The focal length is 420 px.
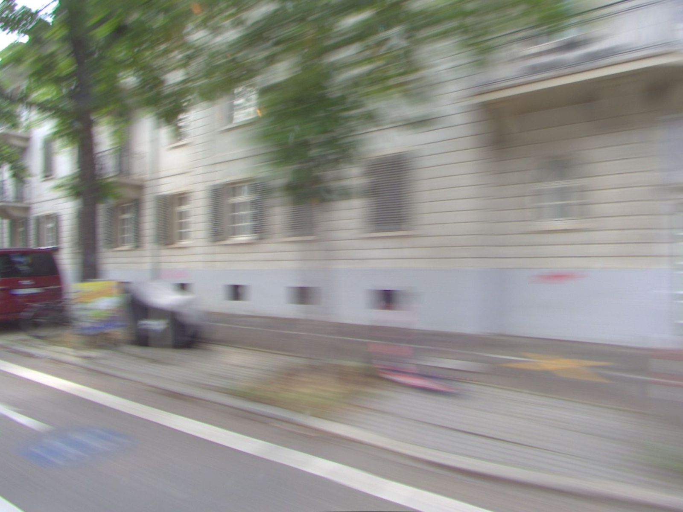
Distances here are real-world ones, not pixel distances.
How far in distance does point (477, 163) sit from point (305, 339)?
486 cm

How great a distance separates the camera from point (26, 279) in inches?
395

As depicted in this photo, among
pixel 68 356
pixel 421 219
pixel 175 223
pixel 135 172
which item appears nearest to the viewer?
pixel 68 356

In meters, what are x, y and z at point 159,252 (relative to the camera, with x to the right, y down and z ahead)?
(-6.45, -0.11, 15.38)

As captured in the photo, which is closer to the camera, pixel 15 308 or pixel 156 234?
pixel 15 308

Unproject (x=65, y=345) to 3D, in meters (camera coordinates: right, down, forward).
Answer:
(-5.29, 1.65, 8.40)

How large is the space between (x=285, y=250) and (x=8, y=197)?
67.2ft

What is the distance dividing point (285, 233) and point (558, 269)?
686cm

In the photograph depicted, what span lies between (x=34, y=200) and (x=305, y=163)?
2209 centimetres

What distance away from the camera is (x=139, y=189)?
1601 cm

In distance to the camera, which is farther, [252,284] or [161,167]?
[161,167]

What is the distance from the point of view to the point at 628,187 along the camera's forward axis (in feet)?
23.1

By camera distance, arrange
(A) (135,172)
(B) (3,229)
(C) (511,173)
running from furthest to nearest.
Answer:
1. (B) (3,229)
2. (A) (135,172)
3. (C) (511,173)

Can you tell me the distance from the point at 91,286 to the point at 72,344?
141 cm

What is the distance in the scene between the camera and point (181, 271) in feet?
47.8

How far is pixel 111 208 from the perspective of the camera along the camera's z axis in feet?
56.4

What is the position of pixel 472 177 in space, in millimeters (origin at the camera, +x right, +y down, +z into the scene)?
(2683, -1544, 8420)

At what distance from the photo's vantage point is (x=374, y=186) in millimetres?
10005

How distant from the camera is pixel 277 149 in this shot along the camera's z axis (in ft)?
15.8

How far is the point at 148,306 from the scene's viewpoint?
7876 mm

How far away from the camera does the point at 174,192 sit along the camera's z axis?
14.9 metres

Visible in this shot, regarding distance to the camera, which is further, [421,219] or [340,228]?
[340,228]

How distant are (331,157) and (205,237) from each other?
29.1ft
